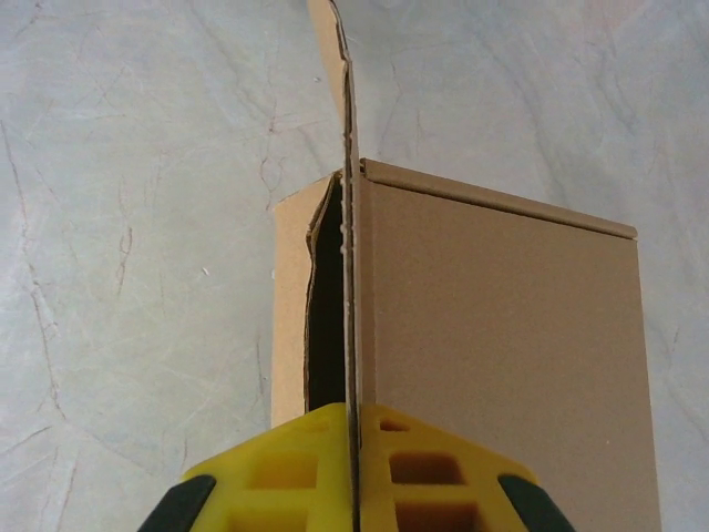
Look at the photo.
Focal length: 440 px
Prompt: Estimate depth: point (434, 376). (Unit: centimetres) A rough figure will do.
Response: approx. 12 centimetres

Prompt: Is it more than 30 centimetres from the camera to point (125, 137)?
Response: no

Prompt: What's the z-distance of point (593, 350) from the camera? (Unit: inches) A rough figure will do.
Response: approx. 7 inches

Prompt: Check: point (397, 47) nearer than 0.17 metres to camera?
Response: no

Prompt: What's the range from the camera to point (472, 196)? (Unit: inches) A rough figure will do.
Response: approx. 6 inches

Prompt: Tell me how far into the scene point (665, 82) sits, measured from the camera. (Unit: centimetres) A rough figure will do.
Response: approx. 45 centimetres

